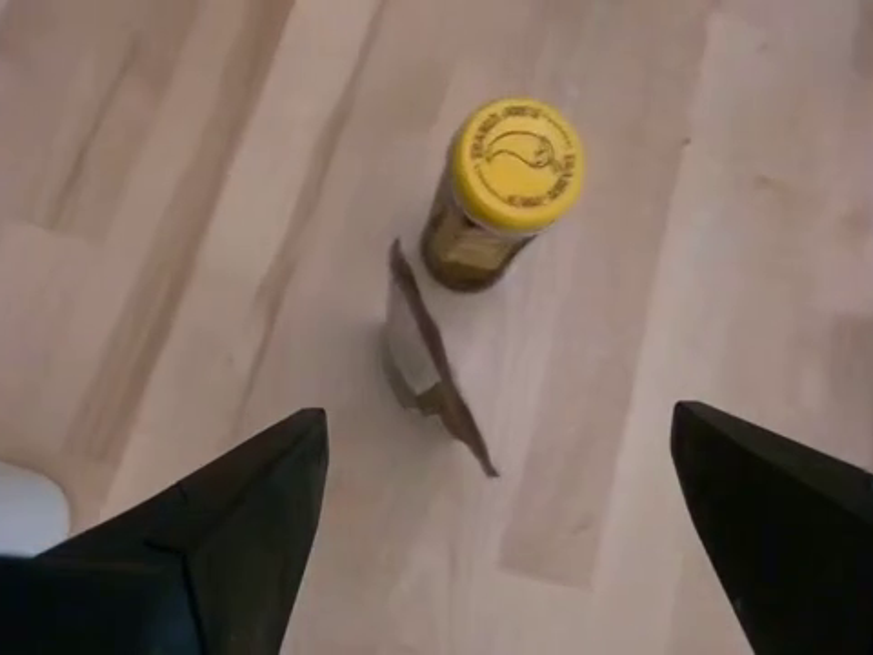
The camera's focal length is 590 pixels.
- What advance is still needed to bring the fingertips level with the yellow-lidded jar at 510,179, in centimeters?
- 11.7 centimeters.
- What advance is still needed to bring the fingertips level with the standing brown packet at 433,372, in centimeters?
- 8.9 centimeters.
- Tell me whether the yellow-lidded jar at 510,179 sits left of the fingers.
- No.
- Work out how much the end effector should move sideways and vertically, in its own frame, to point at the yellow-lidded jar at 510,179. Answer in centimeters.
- 1.5 centimeters to the right; 3.3 centimeters up.
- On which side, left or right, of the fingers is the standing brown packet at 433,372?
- Left.
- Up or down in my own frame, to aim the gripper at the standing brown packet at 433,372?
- Down.
